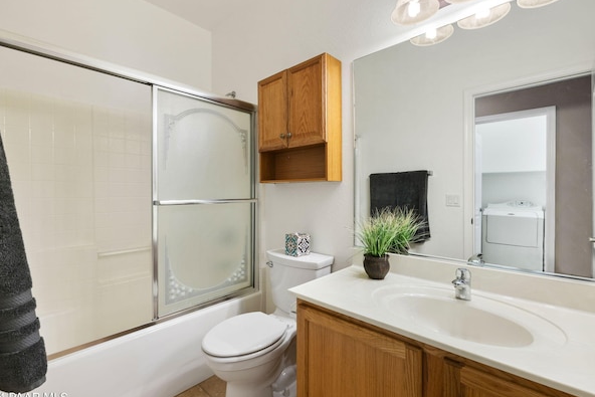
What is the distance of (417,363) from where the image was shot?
808 millimetres

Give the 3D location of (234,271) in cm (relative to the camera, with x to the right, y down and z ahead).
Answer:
(-46, 53, 201)

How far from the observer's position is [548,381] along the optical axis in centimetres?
62

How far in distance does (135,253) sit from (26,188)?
81 centimetres

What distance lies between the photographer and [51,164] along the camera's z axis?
1.85 m

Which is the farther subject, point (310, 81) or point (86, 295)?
point (86, 295)

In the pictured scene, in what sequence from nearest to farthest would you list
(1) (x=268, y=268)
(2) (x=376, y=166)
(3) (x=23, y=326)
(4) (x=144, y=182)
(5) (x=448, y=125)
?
1. (3) (x=23, y=326)
2. (5) (x=448, y=125)
3. (2) (x=376, y=166)
4. (1) (x=268, y=268)
5. (4) (x=144, y=182)

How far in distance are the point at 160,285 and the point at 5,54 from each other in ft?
5.56

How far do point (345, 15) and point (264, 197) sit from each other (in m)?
1.28

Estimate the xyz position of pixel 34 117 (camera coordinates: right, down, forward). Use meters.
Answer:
(-1.71, -0.53, 1.78)

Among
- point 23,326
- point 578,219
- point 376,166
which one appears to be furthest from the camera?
point 376,166

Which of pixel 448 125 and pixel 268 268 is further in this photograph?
pixel 268 268

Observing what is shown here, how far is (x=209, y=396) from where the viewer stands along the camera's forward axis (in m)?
1.59

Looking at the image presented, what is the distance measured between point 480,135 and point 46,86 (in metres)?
2.54

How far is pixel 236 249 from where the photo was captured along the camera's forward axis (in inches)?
79.9

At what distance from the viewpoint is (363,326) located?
93 centimetres

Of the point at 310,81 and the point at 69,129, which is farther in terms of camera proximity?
the point at 69,129

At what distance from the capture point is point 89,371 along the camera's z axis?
1.29 meters

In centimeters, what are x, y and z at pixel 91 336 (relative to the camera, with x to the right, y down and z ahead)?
(-149, 100, 197)

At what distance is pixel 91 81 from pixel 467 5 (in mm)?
2335

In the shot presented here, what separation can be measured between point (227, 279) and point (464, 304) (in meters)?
1.45

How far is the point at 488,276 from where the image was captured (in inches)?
45.6

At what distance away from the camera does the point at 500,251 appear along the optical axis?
1.17m
